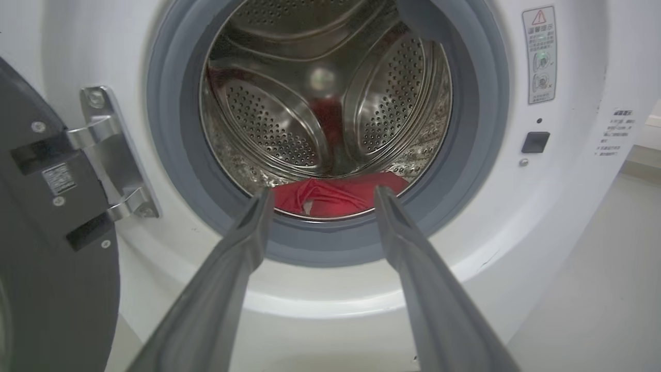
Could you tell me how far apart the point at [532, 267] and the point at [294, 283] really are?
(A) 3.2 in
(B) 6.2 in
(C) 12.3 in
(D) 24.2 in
C
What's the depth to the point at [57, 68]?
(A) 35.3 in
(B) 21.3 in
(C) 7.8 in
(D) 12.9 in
C
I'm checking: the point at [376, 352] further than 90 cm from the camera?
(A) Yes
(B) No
B
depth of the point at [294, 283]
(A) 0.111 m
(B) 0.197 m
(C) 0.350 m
C
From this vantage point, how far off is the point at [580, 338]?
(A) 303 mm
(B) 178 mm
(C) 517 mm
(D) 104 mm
C
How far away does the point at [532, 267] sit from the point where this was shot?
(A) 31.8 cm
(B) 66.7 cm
A
